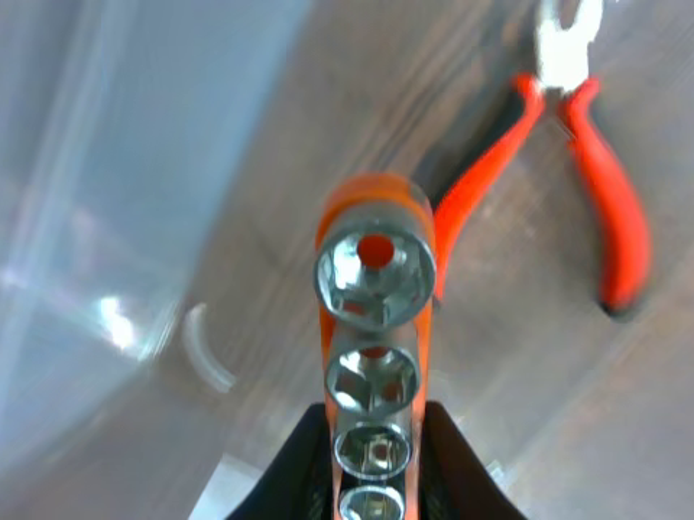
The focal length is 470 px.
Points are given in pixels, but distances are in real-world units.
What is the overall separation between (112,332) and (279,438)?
0.083 m

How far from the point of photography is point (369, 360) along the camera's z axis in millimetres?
75

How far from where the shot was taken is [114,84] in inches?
6.61

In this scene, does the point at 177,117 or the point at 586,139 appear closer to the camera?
the point at 586,139

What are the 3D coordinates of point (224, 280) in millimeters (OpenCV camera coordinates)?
(-47, 8, 185)

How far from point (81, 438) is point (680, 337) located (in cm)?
25.6

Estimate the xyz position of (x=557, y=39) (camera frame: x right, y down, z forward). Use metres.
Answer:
(0.066, -0.069, 0.142)

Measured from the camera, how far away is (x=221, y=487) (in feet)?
0.714

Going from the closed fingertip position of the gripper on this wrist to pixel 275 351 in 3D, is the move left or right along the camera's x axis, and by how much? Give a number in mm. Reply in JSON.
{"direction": "left", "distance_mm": 34}

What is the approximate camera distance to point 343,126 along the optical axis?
16.1 centimetres

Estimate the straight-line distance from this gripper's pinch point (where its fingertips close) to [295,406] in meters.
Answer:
0.111

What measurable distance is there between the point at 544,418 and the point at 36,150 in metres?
0.220

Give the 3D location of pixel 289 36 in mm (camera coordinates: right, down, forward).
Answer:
(-18, -73, 154)

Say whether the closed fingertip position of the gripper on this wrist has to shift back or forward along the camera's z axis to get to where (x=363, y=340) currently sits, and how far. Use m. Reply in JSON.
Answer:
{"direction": "back", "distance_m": 0.021}

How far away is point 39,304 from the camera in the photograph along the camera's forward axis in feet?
0.658

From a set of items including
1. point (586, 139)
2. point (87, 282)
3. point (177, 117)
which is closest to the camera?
point (586, 139)

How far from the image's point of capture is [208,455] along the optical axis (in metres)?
0.213

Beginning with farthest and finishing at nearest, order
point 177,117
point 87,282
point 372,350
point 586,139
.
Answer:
1. point 87,282
2. point 177,117
3. point 586,139
4. point 372,350

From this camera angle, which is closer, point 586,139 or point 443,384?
point 586,139

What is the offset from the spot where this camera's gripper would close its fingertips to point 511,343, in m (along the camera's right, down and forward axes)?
(0.057, -0.002, 0.081)

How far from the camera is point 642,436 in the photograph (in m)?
0.180

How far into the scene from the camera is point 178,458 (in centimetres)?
21.6

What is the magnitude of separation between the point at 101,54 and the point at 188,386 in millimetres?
131

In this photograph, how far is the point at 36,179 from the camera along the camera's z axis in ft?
0.602

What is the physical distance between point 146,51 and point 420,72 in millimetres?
93

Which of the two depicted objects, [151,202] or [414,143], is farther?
[151,202]

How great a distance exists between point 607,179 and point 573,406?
0.092m
